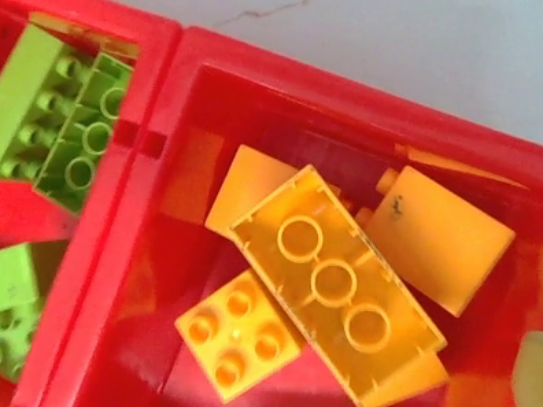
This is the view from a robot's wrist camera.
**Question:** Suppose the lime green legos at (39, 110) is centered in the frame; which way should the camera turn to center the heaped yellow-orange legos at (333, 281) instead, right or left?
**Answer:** Right

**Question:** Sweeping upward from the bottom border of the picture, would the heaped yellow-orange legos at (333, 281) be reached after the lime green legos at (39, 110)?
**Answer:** No

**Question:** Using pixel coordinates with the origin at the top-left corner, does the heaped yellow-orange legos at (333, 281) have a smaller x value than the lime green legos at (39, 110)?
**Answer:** No

